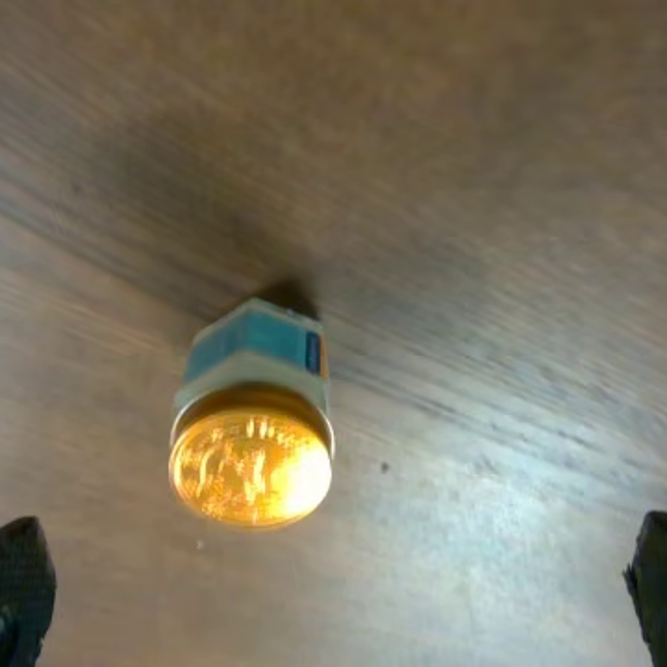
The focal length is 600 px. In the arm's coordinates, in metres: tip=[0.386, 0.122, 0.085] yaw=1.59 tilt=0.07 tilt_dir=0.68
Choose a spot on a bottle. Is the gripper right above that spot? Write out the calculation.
Bottle: pixel (254, 436)
Spot straight below the gripper: (332, 288)
Error right in the image ~ -0.019 m
Error up in the image ~ -0.016 m
Image right, in the arm's axes = (cos(yaw), sin(yaw)) = (cos(1.59), sin(1.59)) = (-0.019, 1.000)
Image up, in the arm's axes = (-sin(yaw), cos(yaw)) = (-1.000, -0.019)
Move = error right * image right + error up * image up = -0.019 * (-0.019, 1.000) + (-0.016) * (-1.000, -0.019) = (0.016, -0.019) m
Goal = tip + move = (0.386, 0.122) + (0.016, -0.019) = (0.402, 0.103) m
Distance to move = sqrt(0.016**2 + (-0.019)**2) = 0.025 m
Lined up (within 0.02 m)? 0.025 >= 0.02, so no
